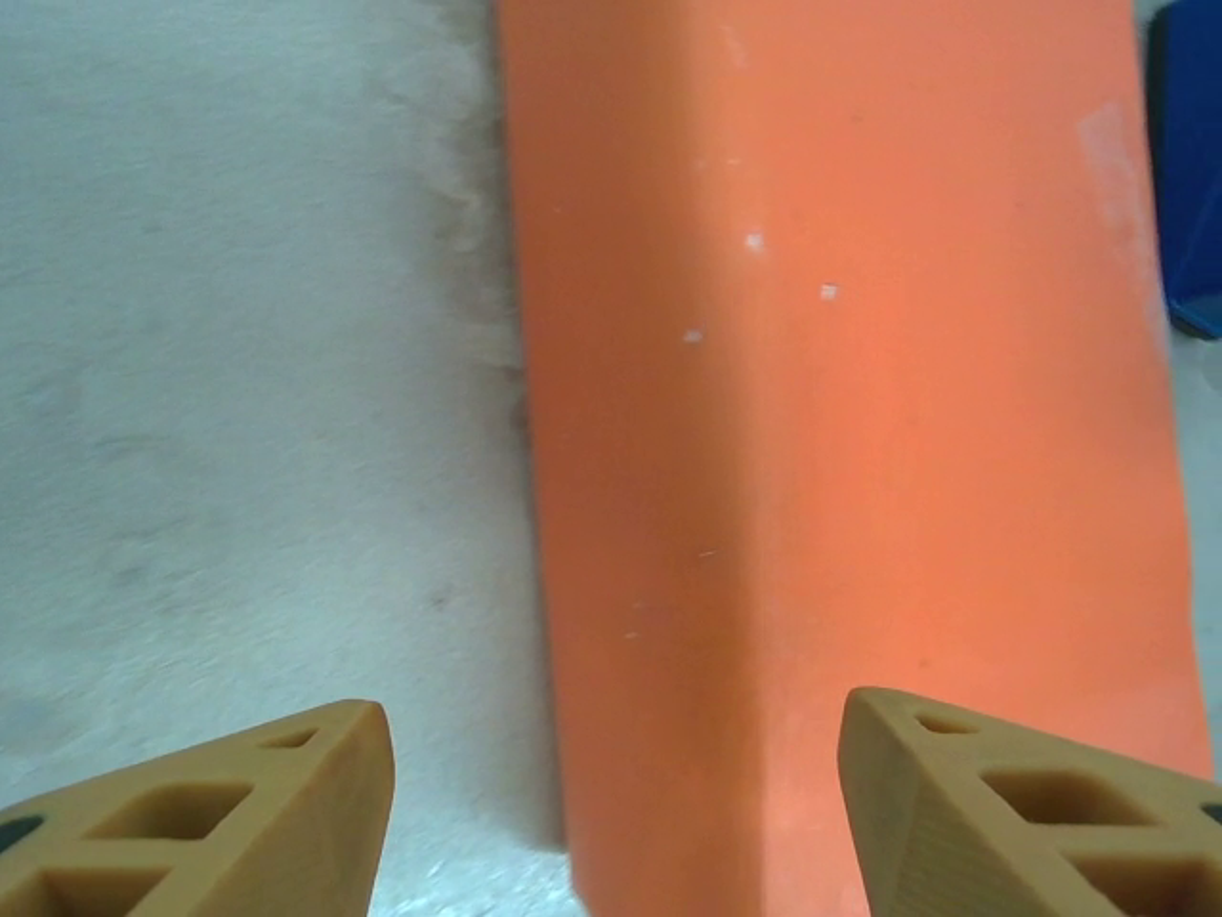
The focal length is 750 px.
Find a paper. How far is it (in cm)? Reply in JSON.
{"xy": [841, 442], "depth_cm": 12.8}
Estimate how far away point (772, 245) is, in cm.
12.3
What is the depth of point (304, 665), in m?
0.149
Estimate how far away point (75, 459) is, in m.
0.132
